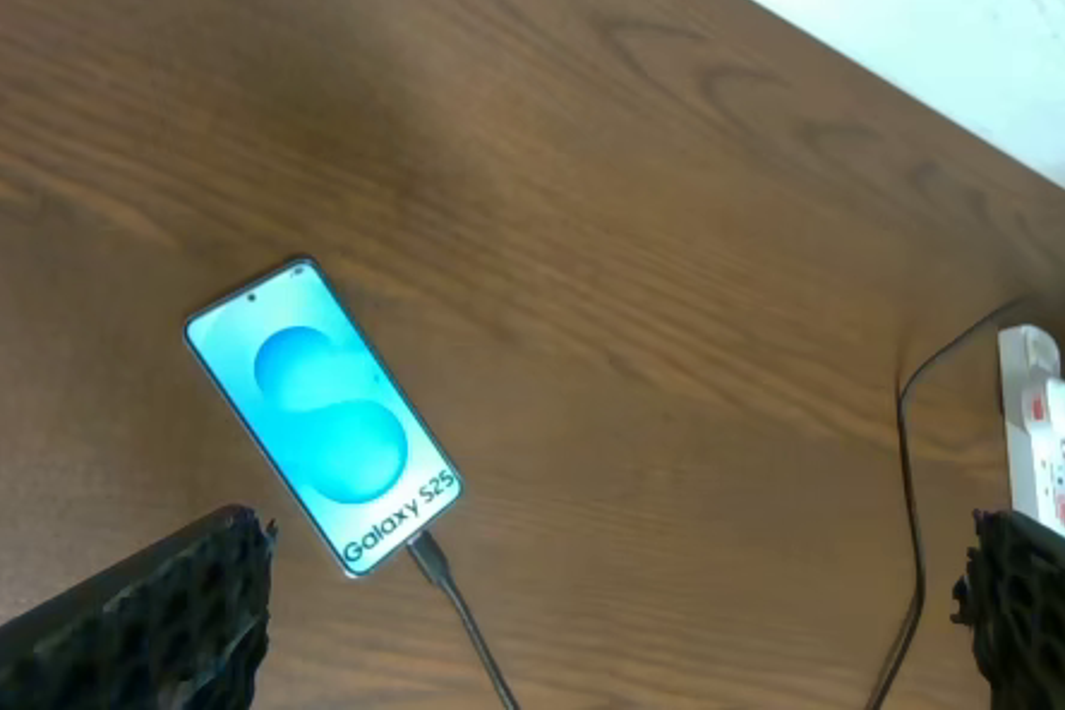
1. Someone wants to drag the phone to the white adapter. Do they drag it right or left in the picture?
right
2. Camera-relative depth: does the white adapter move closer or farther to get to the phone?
closer
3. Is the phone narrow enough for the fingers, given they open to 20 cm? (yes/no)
yes
